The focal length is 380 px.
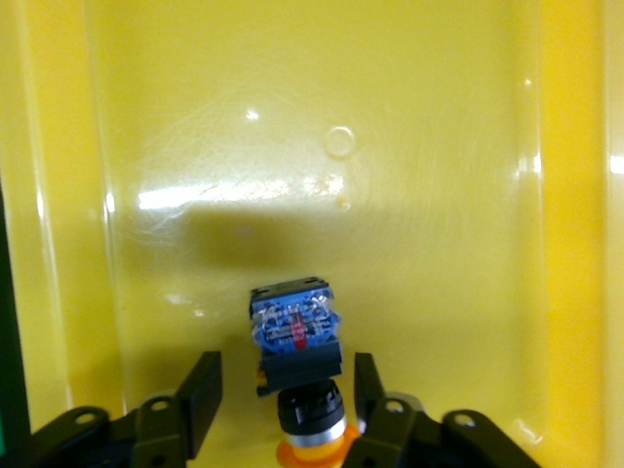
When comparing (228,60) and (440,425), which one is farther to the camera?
(228,60)

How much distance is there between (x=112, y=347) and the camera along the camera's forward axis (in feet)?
0.550

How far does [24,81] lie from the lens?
5.35 inches

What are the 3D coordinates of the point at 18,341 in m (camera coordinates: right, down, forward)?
(-0.123, 0.044, 0.155)

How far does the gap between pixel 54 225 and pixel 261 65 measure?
0.111 meters

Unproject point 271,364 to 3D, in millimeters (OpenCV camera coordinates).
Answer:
(-17, 52, 154)

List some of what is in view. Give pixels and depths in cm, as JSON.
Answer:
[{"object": "yellow tray", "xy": [468, 195], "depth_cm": 19.4}, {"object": "yellow-capped button", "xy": [297, 376], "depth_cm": 15.5}]

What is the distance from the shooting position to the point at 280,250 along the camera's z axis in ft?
0.594

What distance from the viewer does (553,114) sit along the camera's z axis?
192mm

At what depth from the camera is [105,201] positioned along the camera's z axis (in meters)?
0.167

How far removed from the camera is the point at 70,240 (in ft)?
0.492

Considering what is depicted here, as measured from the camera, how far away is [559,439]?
203 mm

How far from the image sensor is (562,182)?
19.1 cm

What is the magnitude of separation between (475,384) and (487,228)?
0.083 meters

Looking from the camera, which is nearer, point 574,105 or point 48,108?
point 48,108

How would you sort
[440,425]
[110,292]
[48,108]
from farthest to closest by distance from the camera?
[110,292], [48,108], [440,425]

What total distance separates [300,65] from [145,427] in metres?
0.158

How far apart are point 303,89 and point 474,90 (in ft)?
0.288
